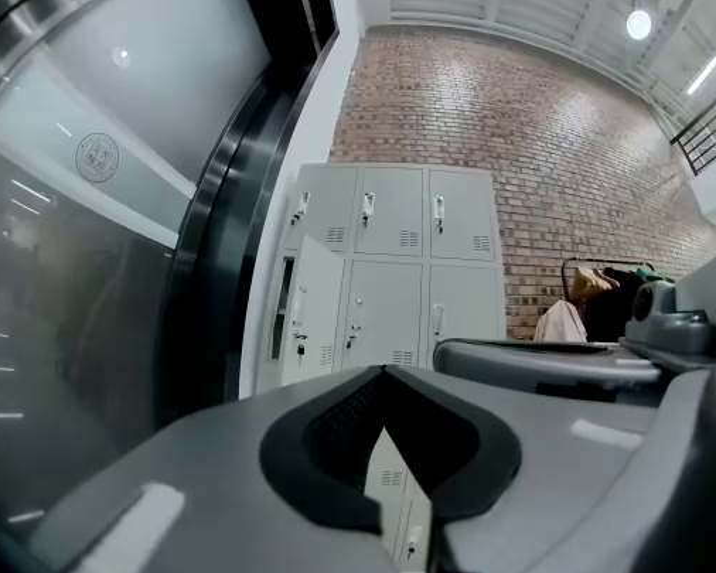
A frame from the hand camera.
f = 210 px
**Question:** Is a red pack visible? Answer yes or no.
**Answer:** No

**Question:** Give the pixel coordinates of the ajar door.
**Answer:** [309, 323]

